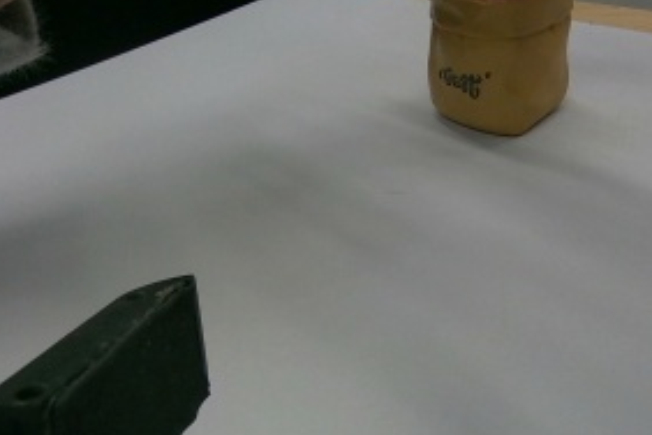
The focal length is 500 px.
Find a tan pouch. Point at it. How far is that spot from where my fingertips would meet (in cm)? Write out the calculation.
Where the fingertips would meet: at (441, 288), depth: about 11.2 cm
Tan pouch: at (500, 61), depth: about 26.6 cm
Forward = object depth - fingertip depth = 26.6 - 11.2 = 15.4 cm
Right of the fingertips: about 4.4 cm
Down from the fingertips: about -11.1 cm
Straight-line distance = sqrt(forward^2 + right^2 + down^2) = sqrt(15.4^2 + 4.4^2 + (-11.1)^2) = 19.5 cm
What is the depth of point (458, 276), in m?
0.221
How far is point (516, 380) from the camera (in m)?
0.178
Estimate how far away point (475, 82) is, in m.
0.280
